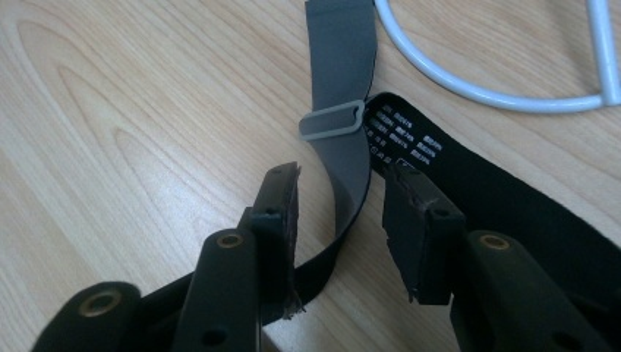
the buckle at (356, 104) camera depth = 10.8 centimeters.
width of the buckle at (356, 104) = 1.0 centimeters.
